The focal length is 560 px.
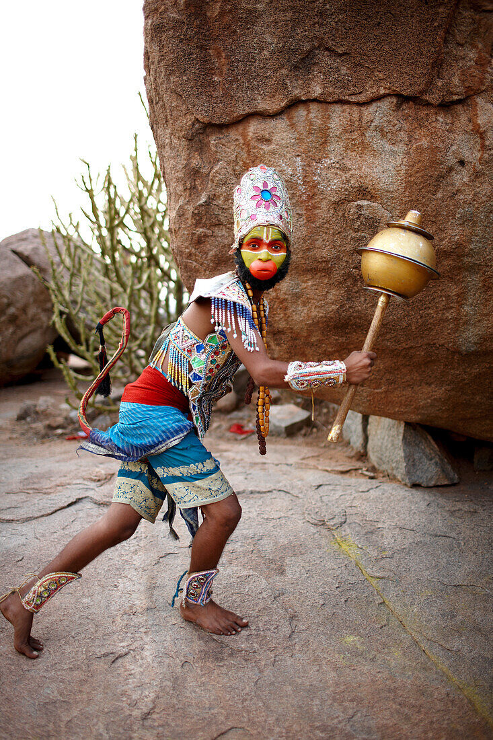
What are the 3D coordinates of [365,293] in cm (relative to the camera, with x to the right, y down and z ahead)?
(59, -38, 277)

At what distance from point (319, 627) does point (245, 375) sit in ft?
13.0

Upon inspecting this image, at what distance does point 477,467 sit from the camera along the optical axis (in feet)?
11.9

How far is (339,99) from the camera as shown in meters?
2.46

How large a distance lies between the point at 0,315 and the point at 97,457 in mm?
3273

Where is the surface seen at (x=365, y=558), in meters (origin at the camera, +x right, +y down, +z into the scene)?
(0.56, 0.88, 2.61)

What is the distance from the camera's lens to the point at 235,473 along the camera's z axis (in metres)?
3.79

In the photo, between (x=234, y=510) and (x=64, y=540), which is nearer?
(x=234, y=510)

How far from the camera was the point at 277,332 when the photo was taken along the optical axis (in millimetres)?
3039

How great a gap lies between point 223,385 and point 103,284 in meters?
4.93

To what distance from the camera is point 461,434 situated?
12.1 feet

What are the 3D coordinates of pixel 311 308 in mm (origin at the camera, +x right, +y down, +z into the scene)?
(333, -317, 2881)

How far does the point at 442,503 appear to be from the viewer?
3.19m

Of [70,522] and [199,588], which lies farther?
[70,522]

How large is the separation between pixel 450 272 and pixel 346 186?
25.2 inches

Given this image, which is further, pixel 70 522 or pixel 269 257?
pixel 70 522

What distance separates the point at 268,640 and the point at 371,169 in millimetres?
2004

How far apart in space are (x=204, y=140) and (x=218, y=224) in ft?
1.28

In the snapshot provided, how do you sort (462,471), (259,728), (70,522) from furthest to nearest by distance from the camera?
(462,471), (70,522), (259,728)

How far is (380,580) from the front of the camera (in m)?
2.43

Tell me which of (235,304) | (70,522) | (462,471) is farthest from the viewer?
(462,471)

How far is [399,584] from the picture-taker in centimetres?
239

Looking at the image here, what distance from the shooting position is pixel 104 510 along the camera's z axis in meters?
3.18
